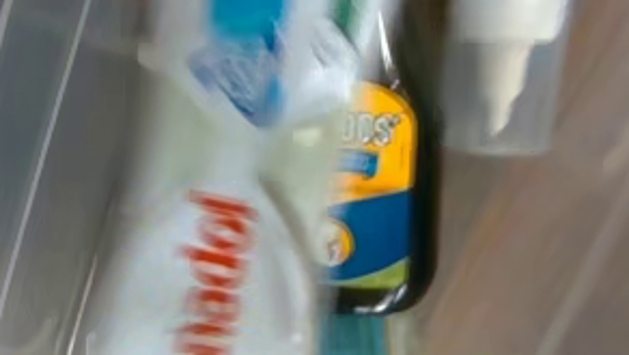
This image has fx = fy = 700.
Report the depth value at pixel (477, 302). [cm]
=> Approximately 23.2 centimetres
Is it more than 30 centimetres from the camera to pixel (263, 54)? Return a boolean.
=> False
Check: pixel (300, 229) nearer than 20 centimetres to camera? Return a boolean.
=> True
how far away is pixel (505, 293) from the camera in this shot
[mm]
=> Approximately 231 millimetres
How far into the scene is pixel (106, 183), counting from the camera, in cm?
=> Approximately 22.9 centimetres
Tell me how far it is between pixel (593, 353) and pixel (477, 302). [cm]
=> Approximately 4.1 centimetres
